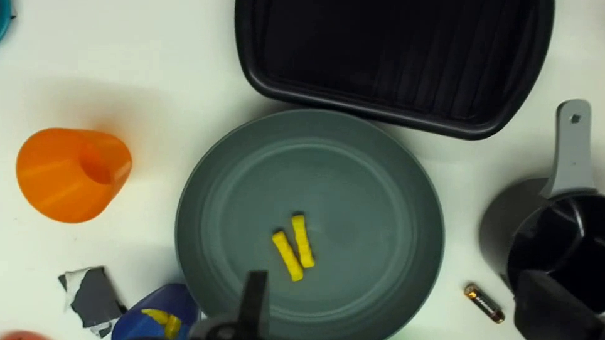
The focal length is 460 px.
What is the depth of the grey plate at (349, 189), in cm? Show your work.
Actual span ≈ 24.6 cm
Edges: (191, 174), (433, 284)
Span in the image = sqrt((433 - 191)^2 + (284 - 174)^2) = 266 px
Distance from the camera = focal length * actual span / span in the image = 460 * 24.6 / 266 = 42.5 cm
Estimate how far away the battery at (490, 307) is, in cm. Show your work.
Actual span ≈ 5.3 cm
Edges: (466, 285), (504, 320)
Span in the image = sqrt((504 - 466)^2 + (320 - 285)^2) = 52 px
Distance from the camera = focal length * actual span / span in the image = 460 * 5.3 / 52 = 46.9 cm
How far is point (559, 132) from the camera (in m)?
0.355
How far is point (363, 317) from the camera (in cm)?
46.9
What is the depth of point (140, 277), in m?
0.478
